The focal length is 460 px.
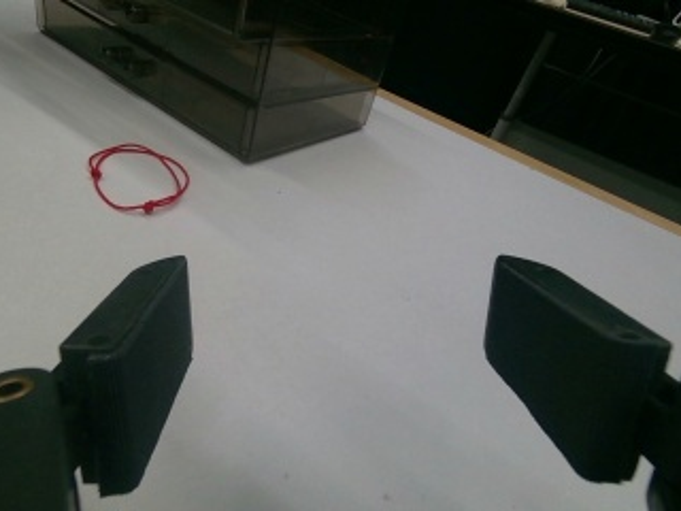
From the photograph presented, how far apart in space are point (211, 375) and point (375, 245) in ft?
0.387

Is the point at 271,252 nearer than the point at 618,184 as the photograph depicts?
Yes

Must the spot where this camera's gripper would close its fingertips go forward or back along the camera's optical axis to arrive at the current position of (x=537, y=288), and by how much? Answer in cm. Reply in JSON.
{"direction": "back", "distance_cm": 2.5}

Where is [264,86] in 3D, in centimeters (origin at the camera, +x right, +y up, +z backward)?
(-4.1, 9.1, -24.6)

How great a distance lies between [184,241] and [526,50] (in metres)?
1.583

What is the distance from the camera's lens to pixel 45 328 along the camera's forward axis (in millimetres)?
144

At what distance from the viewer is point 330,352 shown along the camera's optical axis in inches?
6.85

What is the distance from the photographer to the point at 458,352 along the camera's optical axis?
195 millimetres

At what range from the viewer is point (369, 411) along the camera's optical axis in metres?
0.158

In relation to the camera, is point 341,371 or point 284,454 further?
point 341,371

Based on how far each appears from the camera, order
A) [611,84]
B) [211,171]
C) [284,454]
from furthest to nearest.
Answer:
[611,84]
[211,171]
[284,454]

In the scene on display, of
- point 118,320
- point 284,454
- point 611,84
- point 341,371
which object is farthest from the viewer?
point 611,84

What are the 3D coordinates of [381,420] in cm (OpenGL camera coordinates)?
(1.4, -5.5, -15.6)

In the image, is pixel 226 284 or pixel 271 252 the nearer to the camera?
pixel 226 284

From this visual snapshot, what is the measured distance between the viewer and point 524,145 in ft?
5.363

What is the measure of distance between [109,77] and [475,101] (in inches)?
59.65

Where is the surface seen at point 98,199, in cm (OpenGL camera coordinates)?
(-11.2, 2.6, -20.5)

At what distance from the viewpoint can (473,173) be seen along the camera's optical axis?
0.359m

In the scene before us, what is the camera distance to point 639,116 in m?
1.507

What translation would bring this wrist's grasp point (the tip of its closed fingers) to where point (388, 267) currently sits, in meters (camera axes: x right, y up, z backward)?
(0.024, 0.001, -0.116)

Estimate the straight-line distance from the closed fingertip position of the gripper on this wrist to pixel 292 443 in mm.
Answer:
59

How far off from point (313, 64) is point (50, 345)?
207mm

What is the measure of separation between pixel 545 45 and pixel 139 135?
1499mm

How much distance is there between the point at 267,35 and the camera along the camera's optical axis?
232 mm

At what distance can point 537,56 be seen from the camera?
4.801 feet

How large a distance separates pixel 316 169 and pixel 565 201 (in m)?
0.199

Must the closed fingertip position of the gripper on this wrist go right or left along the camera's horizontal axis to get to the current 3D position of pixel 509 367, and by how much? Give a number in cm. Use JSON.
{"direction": "right", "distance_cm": 3.5}
